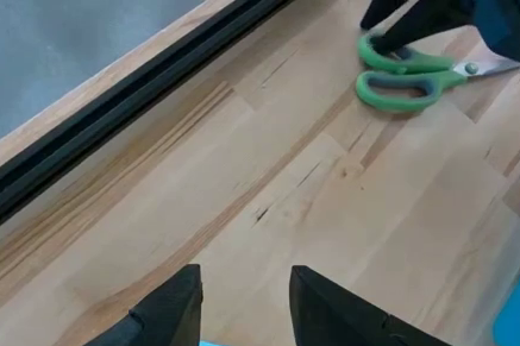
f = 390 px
1. would 110 mm of forward travel leave the gripper short of the black frame rail near (x=71, y=131)
yes
2. Looking at the image, how far left or right of the fingertips is the black frame rail near (x=71, y=131)? Use a full sentence.
To line the gripper up with the black frame rail near (x=71, y=131), it needs to move 103 mm to the left.
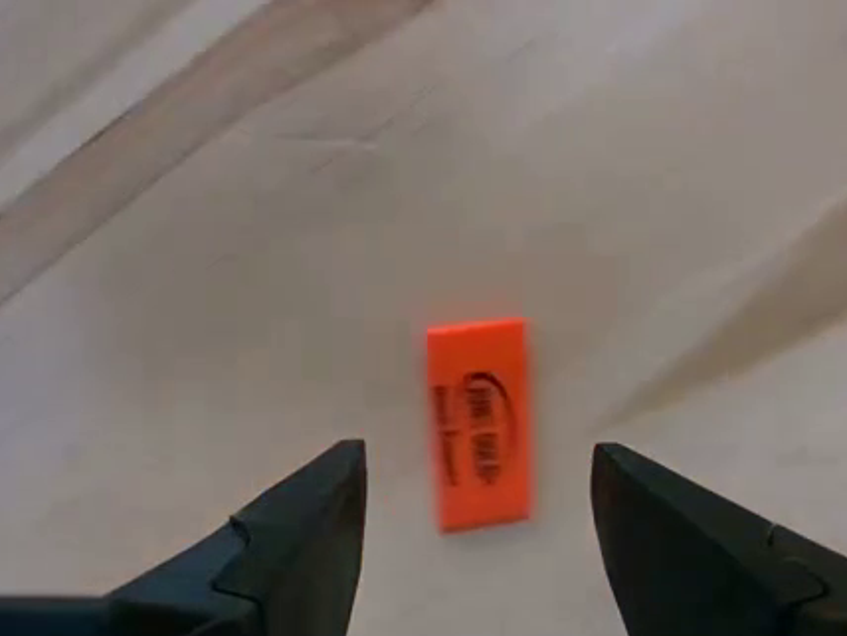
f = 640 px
3. would 63 mm of forward travel leave the gripper short of the red eraser
no
